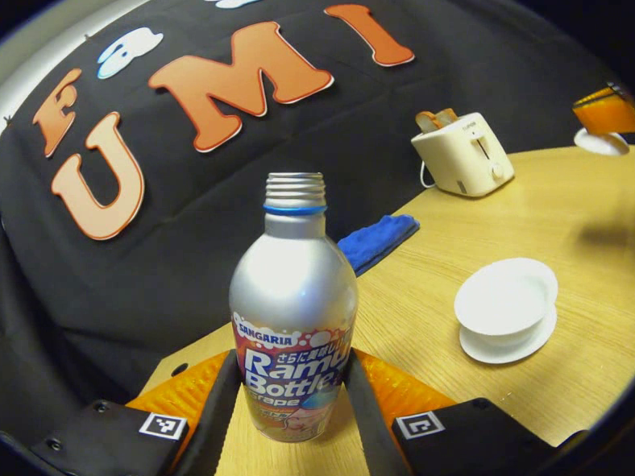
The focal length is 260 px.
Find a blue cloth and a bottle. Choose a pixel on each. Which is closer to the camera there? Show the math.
Blue cloth: at (367, 246), depth ≈ 45.5 cm
Bottle: at (295, 282), depth ≈ 9.4 cm
Depths: 9.4 < 45.5
Closer to the camera: bottle
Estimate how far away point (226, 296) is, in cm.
58.7
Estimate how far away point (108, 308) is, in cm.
55.2
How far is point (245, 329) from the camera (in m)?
0.10
